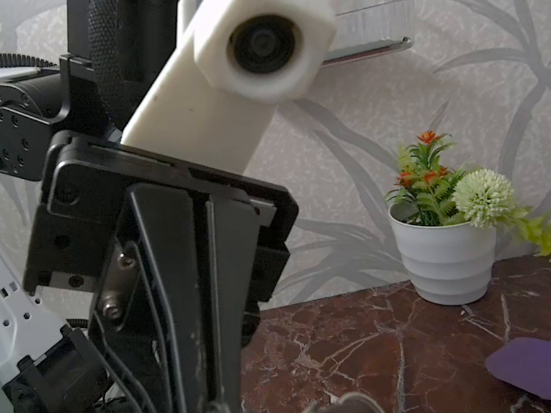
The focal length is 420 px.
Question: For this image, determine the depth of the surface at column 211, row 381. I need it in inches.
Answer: 4.5 in

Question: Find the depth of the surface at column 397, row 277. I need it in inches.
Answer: 29.9 in

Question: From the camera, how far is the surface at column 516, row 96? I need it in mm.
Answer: 683 mm

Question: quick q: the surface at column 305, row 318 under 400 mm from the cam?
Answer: No

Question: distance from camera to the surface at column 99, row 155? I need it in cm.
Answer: 14.0 cm

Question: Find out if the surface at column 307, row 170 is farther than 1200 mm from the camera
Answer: No

